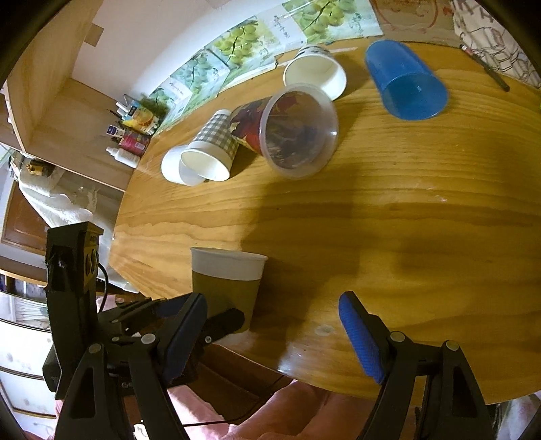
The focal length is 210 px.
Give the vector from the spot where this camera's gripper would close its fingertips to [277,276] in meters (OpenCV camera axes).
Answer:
(0.002, 0.000, 0.074)

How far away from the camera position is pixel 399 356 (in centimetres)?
6.0

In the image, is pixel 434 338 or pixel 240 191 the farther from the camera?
pixel 240 191

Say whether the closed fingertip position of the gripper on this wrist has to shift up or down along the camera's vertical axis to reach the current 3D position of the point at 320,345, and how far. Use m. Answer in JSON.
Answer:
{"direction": "down", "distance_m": 0.057}

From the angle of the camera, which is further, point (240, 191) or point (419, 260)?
point (240, 191)

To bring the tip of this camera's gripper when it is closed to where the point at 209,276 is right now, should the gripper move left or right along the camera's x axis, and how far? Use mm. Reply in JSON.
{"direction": "left", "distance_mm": 54}

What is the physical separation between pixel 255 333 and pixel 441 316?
0.580ft

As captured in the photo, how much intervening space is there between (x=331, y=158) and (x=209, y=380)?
1.31 meters

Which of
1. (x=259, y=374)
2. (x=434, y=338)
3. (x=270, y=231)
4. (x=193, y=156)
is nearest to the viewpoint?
(x=434, y=338)

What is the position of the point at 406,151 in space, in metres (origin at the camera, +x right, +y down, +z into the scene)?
(0.127, -0.084, 0.158)

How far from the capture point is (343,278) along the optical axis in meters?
0.17

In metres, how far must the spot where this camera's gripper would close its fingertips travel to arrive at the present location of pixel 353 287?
0.07

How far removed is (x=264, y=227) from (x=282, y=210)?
2.7 centimetres

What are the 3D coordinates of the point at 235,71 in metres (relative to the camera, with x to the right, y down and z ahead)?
(-0.092, -0.400, 0.375)

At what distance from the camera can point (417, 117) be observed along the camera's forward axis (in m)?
0.15

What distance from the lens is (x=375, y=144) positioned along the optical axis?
176mm

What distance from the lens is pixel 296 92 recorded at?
0.15 meters

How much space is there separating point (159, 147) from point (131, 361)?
0.60 m

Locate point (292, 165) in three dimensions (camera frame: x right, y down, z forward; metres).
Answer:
(0.017, -0.068, 0.184)

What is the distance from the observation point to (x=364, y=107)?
0.622 ft

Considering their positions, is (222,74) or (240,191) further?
(222,74)

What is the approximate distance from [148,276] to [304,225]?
0.32 meters

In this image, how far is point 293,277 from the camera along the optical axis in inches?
7.62

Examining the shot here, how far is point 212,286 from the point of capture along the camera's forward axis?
0.532 ft

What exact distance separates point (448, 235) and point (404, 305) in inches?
2.68

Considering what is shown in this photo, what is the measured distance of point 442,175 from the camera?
13.6 cm

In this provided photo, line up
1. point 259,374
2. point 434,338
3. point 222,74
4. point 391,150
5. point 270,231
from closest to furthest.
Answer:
1. point 434,338
2. point 391,150
3. point 270,231
4. point 222,74
5. point 259,374
